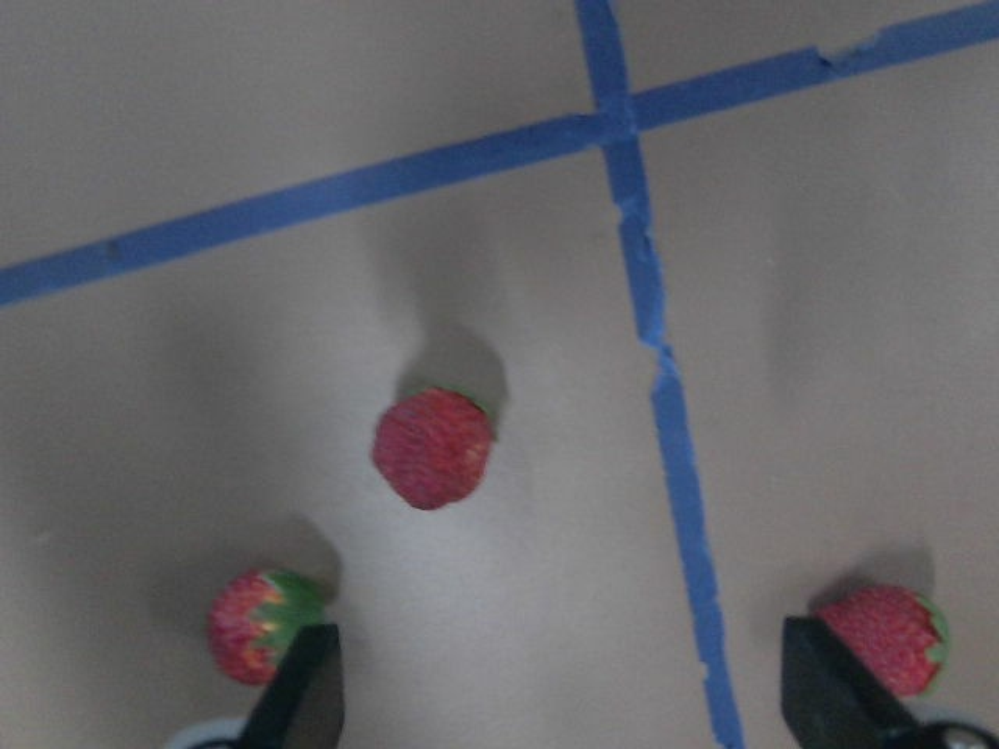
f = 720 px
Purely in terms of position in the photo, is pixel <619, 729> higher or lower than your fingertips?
lower
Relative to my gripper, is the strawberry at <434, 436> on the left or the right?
left
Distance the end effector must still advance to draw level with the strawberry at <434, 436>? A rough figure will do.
2 cm
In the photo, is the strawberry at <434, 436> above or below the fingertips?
above
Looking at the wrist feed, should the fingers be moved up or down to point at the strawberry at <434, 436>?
up
